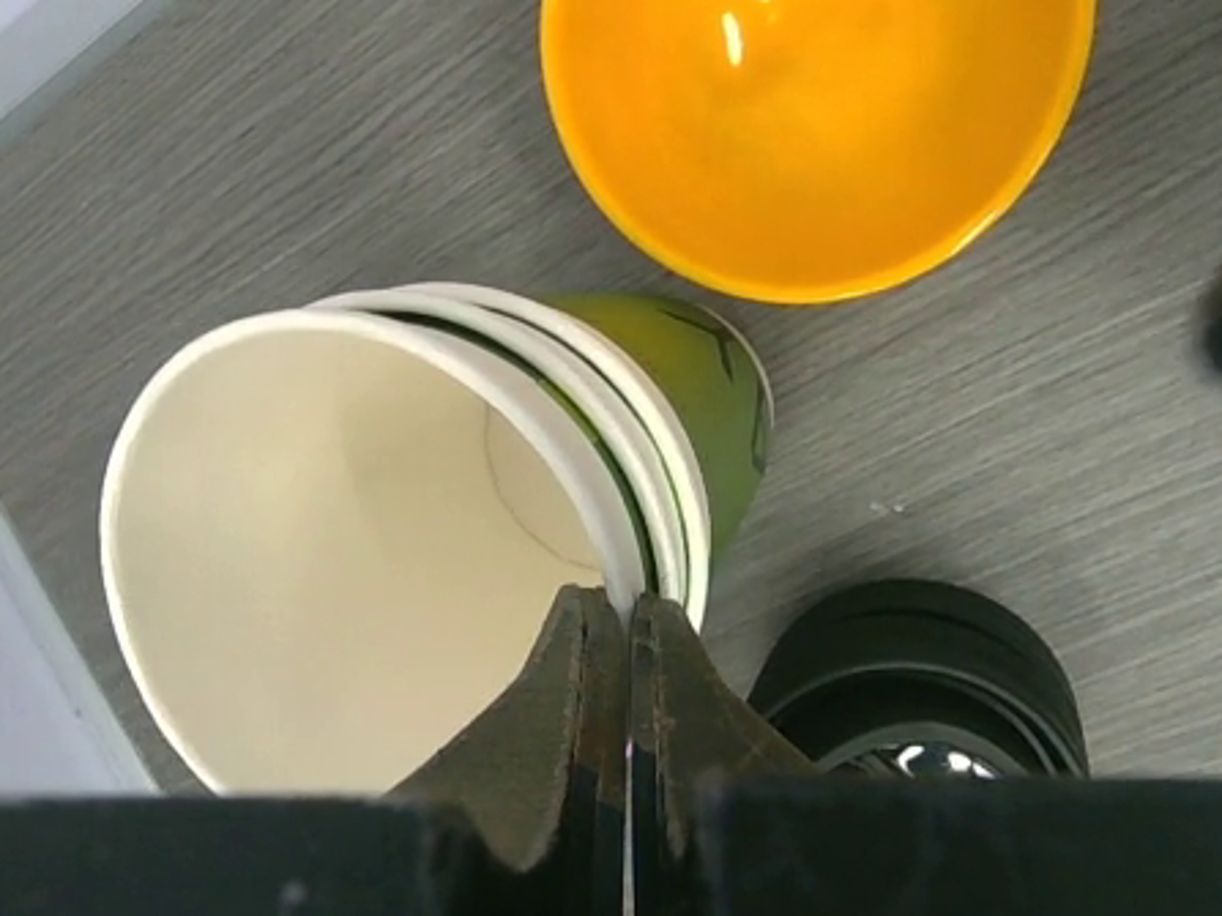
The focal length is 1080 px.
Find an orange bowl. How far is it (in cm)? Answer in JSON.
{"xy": [818, 23], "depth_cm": 25.1}
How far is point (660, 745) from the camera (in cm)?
9.1
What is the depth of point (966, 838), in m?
0.03
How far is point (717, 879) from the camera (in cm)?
3.6
